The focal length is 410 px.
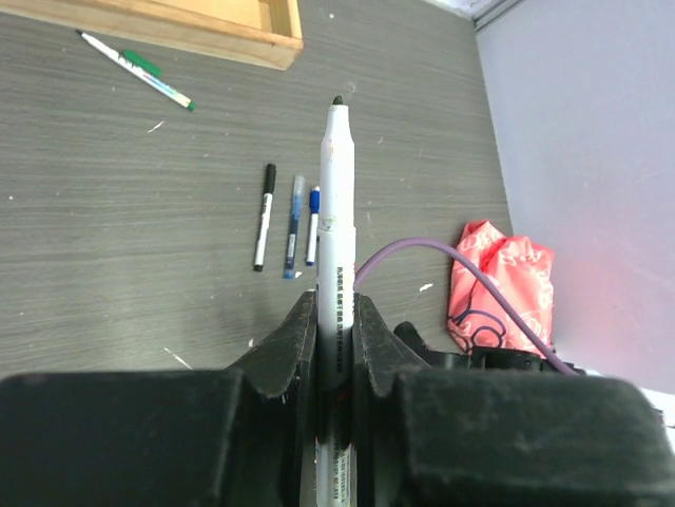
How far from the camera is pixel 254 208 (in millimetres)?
520

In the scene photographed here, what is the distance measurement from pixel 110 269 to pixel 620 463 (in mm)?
460

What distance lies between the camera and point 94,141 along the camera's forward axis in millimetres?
427

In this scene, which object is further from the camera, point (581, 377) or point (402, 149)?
point (402, 149)

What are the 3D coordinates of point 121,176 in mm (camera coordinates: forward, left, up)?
(437, 230, 83)

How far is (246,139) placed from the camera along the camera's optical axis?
529mm

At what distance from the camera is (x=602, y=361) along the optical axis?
777 mm

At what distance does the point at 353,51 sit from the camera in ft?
2.189

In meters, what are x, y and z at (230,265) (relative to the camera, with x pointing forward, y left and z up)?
(0.489, 0.127, -0.012)

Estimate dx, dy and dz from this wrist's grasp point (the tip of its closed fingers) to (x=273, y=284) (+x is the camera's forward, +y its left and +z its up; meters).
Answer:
(0.368, 0.077, -0.019)

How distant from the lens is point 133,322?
0.420 m

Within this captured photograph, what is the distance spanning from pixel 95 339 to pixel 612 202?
827 mm

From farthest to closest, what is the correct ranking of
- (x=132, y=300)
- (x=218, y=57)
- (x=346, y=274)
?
(x=218, y=57) > (x=132, y=300) > (x=346, y=274)

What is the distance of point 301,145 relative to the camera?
1.893 feet

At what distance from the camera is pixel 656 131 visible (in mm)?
681

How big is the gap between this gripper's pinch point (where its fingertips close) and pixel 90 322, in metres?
0.348

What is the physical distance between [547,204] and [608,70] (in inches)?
10.06

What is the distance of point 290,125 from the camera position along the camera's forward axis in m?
0.572

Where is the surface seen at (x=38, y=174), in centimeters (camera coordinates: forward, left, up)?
(39.4, 28.8, 7.8)

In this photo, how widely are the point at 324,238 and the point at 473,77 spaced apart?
883 millimetres

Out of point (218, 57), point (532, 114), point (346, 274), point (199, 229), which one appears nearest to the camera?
point (346, 274)

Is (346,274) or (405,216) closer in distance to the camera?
(346,274)

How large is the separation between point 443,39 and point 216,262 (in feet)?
2.149

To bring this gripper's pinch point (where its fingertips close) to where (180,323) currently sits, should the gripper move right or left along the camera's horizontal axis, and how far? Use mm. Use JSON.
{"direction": "left", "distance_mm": 167}

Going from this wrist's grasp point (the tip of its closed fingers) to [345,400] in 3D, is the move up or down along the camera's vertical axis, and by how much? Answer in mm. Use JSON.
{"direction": "down", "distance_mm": 22}

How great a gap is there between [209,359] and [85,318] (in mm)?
130
